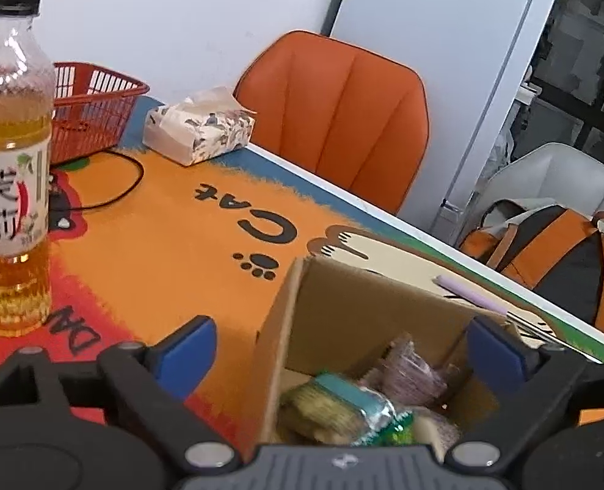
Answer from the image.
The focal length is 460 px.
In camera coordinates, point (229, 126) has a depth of 598 millimeters.
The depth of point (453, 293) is 500 millimeters.
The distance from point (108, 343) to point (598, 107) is 3326 millimeters.
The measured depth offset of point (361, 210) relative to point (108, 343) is 313 millimeters.
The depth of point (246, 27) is 929 millimeters.
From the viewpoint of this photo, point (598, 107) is 2579 millimeters away.
